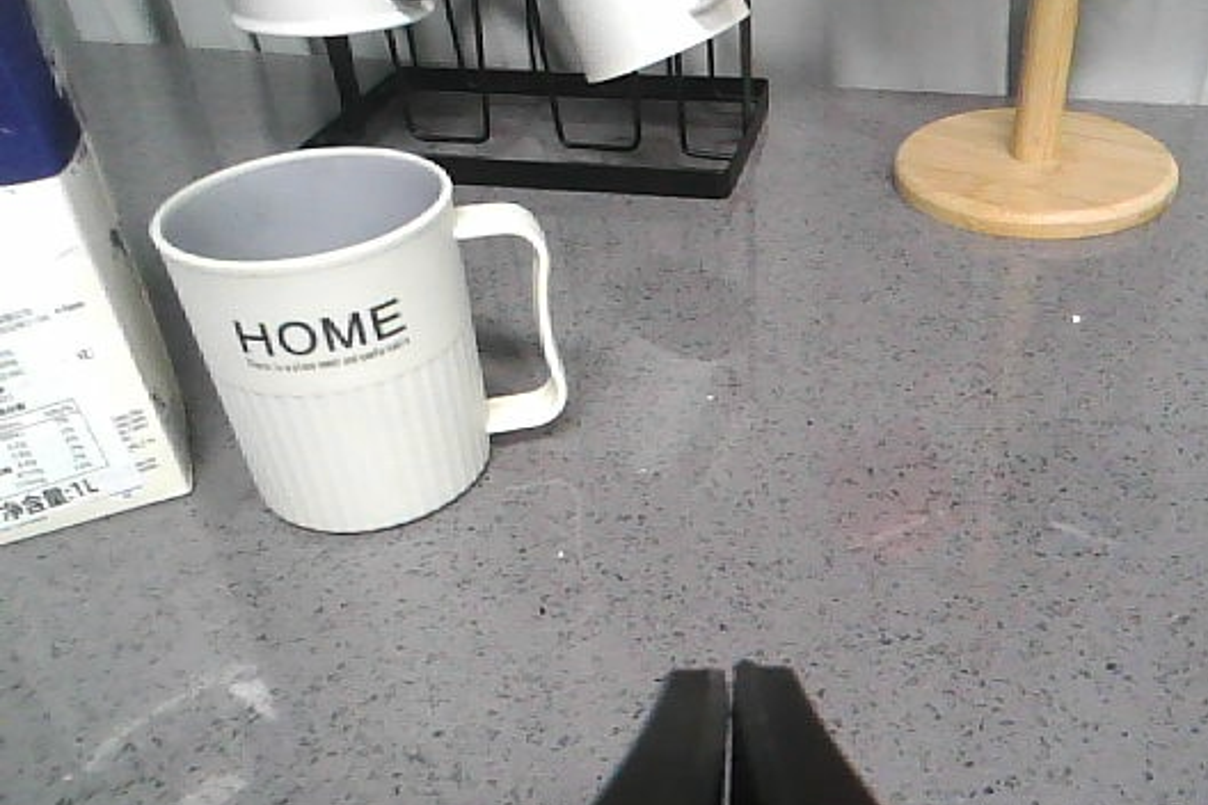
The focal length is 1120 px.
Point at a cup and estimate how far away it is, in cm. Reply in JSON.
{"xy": [312, 264], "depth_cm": 30.3}
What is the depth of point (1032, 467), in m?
0.38
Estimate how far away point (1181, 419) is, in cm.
39.6
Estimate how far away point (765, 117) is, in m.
0.63
